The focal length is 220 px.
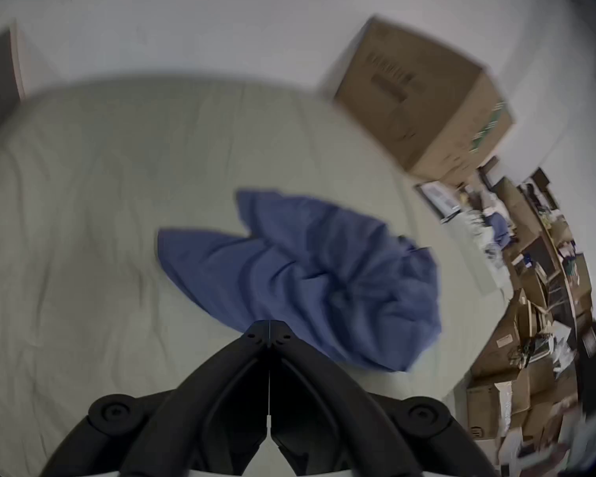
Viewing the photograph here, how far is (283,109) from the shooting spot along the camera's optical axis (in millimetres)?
635

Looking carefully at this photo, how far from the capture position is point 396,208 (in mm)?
557

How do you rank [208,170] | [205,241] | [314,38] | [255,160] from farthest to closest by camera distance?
[314,38] > [255,160] > [208,170] > [205,241]

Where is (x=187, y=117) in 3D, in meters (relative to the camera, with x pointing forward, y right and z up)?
(0.441, -0.261, 0.292)

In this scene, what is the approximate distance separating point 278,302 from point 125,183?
1.030ft

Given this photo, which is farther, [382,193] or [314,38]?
[314,38]

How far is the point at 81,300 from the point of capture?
7.12 inches

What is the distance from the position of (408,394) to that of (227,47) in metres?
1.158

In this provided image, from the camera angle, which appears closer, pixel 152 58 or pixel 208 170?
pixel 208 170

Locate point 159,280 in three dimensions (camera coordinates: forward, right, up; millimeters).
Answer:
(246, -174, -56)

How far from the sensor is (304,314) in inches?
11.37

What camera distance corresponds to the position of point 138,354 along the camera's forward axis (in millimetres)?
189

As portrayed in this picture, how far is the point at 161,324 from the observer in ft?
0.723

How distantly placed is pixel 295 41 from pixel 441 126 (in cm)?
66.7

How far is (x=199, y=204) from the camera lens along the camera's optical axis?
330 millimetres

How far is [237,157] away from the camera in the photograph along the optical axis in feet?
1.394

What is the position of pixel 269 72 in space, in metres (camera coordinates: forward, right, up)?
(0.790, -0.103, 0.721)

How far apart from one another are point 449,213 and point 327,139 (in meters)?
0.493

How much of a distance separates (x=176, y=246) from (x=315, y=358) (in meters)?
0.263

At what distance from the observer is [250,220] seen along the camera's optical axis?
35.0 cm

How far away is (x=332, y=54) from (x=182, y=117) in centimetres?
79.3

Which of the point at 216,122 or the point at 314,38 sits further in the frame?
the point at 314,38

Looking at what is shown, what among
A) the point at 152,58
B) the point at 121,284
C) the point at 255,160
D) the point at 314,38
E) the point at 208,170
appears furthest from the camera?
the point at 314,38
